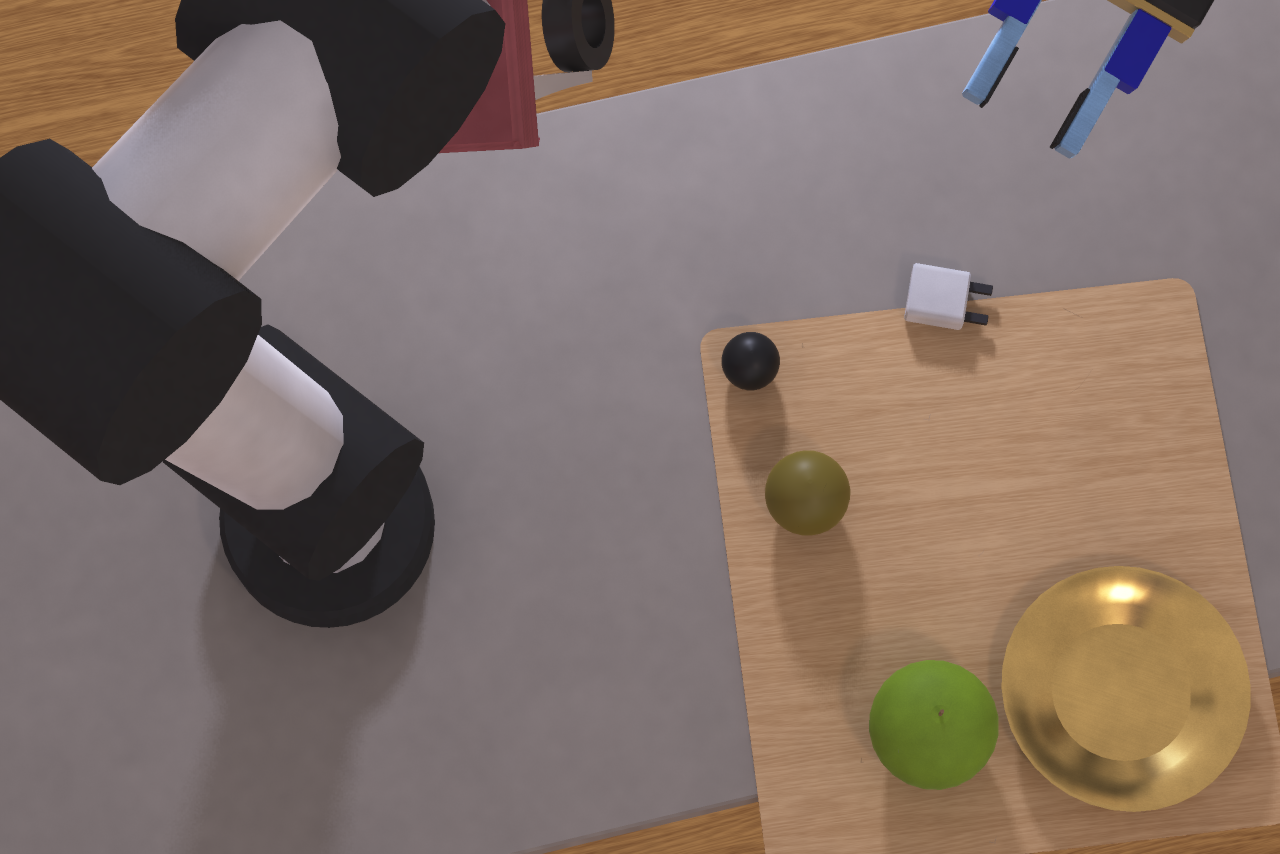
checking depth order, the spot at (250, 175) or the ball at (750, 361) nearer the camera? spot at (250, 175)
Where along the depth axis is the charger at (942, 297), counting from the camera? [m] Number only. 1.68
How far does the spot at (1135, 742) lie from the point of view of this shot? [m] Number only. 1.60
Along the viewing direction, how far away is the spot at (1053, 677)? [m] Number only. 1.62
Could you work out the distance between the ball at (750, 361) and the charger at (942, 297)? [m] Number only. 0.14
